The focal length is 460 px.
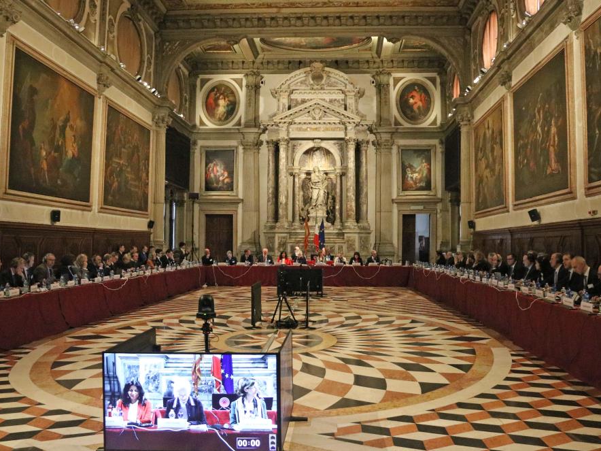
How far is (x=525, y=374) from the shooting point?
549 cm

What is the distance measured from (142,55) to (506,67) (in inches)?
463

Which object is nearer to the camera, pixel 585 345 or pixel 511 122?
pixel 585 345

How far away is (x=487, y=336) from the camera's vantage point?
7.65m

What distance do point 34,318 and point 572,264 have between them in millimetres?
8257

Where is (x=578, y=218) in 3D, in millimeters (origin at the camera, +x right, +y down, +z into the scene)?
(5355, -131, 8874)

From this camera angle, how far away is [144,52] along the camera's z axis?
16.3 m

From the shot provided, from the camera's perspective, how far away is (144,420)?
7.37 feet

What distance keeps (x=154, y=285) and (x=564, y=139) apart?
9.73 m

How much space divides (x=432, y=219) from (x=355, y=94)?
681 centimetres

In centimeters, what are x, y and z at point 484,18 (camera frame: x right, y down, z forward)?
(599, -676, 1506)

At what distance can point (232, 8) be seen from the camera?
17.0 meters

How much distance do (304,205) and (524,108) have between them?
11.7 meters

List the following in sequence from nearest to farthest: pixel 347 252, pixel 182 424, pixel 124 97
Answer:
pixel 182 424
pixel 124 97
pixel 347 252

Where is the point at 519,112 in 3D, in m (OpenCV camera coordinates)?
(5.57, -2.86, 11.72)

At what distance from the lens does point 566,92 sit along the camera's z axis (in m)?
9.16

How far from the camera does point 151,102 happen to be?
1659 cm

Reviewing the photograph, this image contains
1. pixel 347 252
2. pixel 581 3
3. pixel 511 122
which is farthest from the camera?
pixel 347 252

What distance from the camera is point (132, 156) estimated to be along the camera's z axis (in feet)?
49.6

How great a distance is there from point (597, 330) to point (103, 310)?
26.7ft

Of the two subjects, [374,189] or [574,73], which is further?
[374,189]

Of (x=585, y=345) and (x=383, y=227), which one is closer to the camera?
(x=585, y=345)

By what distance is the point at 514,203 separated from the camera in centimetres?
1202
